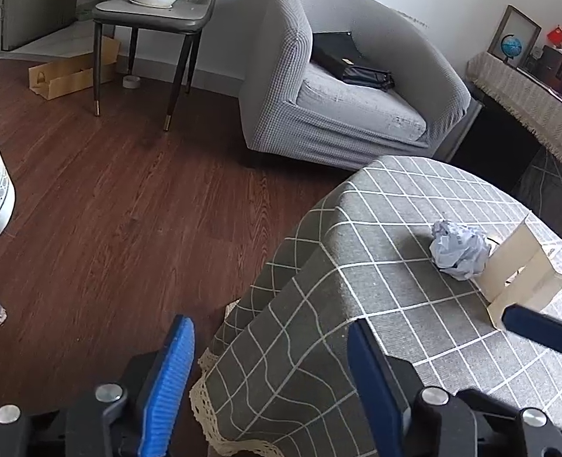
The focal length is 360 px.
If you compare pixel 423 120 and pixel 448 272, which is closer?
pixel 448 272

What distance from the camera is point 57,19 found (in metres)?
1.832

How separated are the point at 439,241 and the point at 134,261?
728 millimetres

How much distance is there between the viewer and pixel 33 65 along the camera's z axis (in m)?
1.423

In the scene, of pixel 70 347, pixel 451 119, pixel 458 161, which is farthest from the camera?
pixel 458 161

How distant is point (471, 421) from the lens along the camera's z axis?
2.54 inches

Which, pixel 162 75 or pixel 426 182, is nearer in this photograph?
pixel 426 182

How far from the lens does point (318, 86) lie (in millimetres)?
1009

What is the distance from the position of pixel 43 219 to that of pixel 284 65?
77.3 centimetres

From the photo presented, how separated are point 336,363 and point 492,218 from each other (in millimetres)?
313

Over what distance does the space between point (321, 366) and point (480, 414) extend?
0.496ft

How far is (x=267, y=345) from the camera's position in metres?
0.273

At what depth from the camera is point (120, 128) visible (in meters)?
1.195

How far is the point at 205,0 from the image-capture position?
121.0cm

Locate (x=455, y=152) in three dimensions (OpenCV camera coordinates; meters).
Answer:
(0.828, -0.359, 1.536)

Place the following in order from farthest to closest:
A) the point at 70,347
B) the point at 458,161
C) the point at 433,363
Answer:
the point at 458,161 → the point at 70,347 → the point at 433,363

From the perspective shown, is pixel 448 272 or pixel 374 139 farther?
pixel 374 139

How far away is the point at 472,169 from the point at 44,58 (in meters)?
2.343

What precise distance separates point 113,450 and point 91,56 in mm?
1814

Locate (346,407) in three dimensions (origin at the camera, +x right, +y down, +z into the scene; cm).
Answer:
(4.2, 11.1, 20.2)

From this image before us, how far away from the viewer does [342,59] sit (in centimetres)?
117.3

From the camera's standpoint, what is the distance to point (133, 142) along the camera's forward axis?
115.2cm

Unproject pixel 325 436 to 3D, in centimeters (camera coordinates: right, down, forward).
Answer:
(3.4, 15.3, 23.2)
